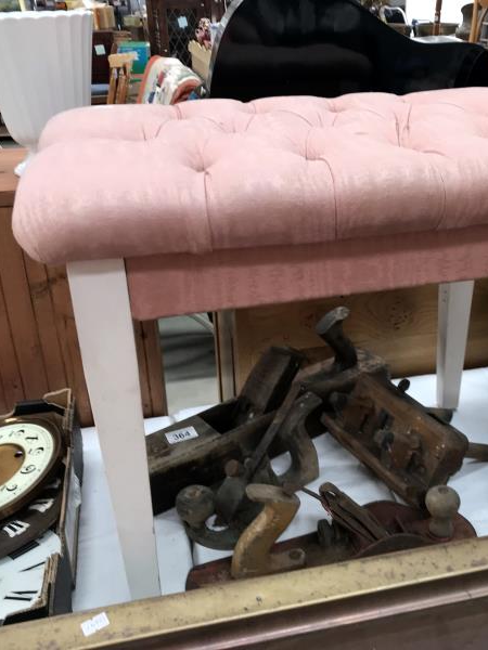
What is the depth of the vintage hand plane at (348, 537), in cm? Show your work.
Edges: (186, 579), (473, 526)
Physical size ≈ 31.0 cm
Size in the image = sqrt((473 - 186)^2 + (579 - 526)^2) = 292 px
Focal length ≈ 680 px
Depth = focal length * physical size / size in the image = 680 * 31.0 / 292 = 72.2 cm
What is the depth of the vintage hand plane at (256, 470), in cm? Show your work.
Edges: (179, 516), (322, 401)
Physical size ≈ 21.2 cm
Size in the image = sqrt((322 - 179)^2 + (516 - 401)^2) = 184 px
Depth = focal length * physical size / size in the image = 680 * 21.2 / 184 = 78.3 cm
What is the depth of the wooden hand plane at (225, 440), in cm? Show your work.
Edges: (149, 476), (305, 363)
Physical size ≈ 24.1 cm
Size in the image = sqrt((305 - 149)^2 + (476 - 363)^2) = 193 px
Depth = focal length * physical size / size in the image = 680 * 24.1 / 193 = 84.9 cm
